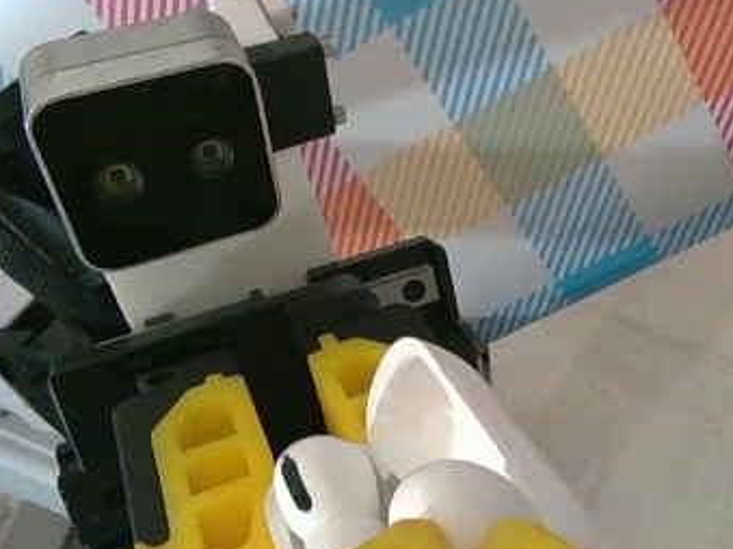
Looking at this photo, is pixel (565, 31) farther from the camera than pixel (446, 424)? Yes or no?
yes
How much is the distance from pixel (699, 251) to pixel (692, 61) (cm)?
14.2
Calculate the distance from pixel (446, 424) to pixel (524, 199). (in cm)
57.3
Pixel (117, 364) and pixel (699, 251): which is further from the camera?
pixel (699, 251)
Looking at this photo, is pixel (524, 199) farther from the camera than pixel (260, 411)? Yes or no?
yes
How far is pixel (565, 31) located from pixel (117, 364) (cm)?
50.0
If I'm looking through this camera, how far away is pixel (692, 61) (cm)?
60.7
